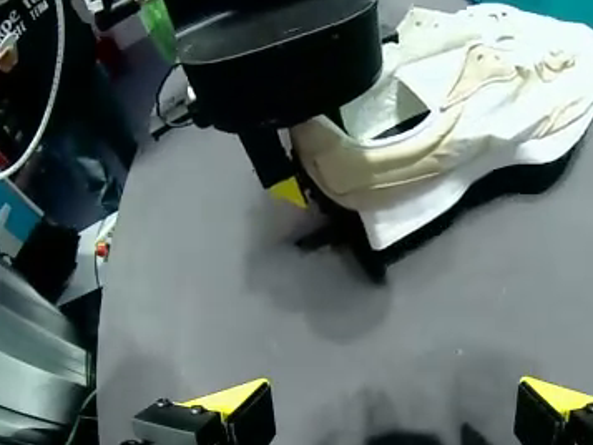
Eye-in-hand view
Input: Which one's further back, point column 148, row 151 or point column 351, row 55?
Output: point column 148, row 151
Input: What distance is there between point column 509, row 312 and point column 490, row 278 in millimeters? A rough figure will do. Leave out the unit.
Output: 31
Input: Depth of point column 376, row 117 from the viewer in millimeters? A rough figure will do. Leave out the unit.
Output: 264
